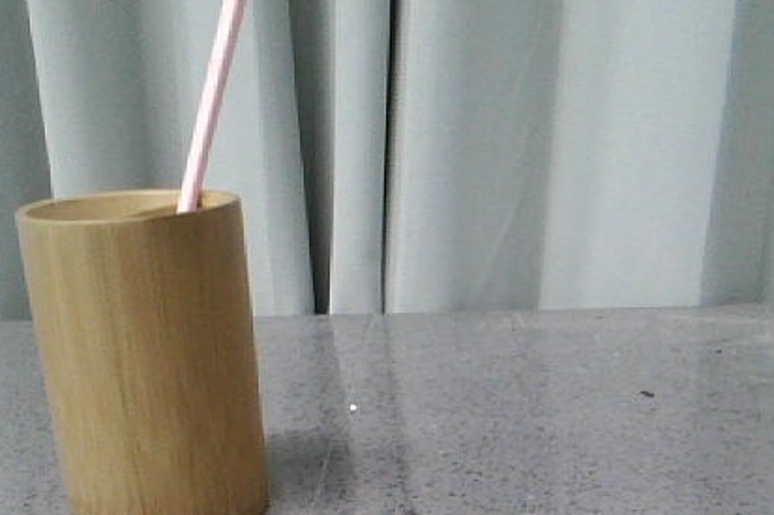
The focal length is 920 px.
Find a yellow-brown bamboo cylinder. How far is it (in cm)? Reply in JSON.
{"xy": [143, 367], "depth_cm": 32.6}
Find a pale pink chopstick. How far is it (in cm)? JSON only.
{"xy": [210, 94], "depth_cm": 38.3}
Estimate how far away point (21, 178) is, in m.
0.71
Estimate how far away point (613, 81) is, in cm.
66.3
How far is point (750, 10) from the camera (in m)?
0.63
